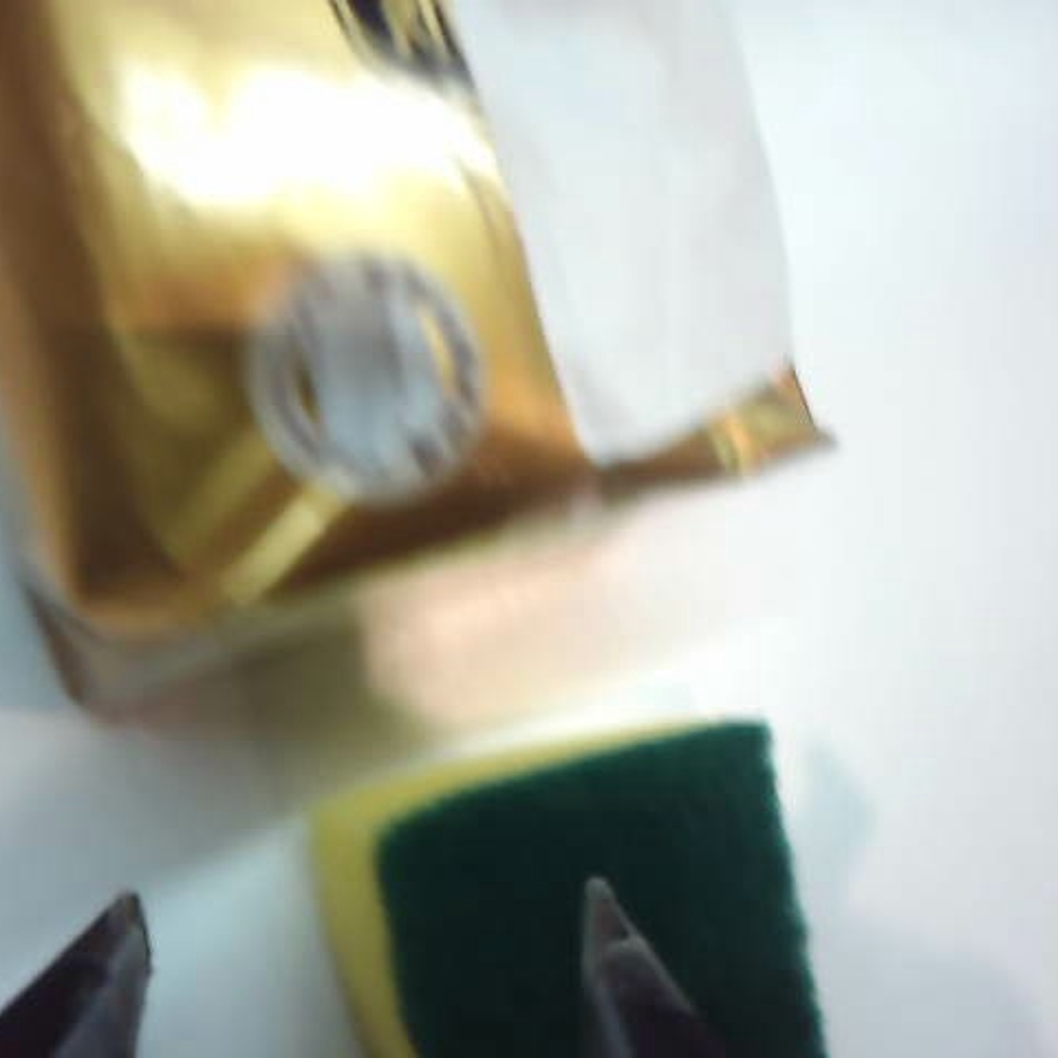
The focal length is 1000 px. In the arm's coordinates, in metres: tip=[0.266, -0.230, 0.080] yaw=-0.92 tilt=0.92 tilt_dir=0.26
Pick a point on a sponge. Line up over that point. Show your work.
Sponge: at (455, 869)
Spot straight below the gripper: (222, 906)
Offset right in the image: about 0.023 m
Offset up in the image: about 0.005 m
Image right, in the arm's axes = (cos(yaw), sin(yaw)) = (cos(-0.92), sin(-0.92)) = (0.606, -0.796)
Image up, in the arm's axes = (-sin(yaw), cos(yaw)) = (0.796, 0.606)
Move = offset right * image right + offset up * image up = 0.023 * (0.606, -0.796) + 0.005 * (0.796, 0.606) = (0.018, -0.015) m
Target = tip + move = (0.266, -0.230) + (0.018, -0.015) = (0.284, -0.245) m
Distance to move = sqrt(0.018^2 + (-0.015)^2) = 0.023 m
Lined up before moving (within 0.02 m)? 0.023 >= 0.02, so no
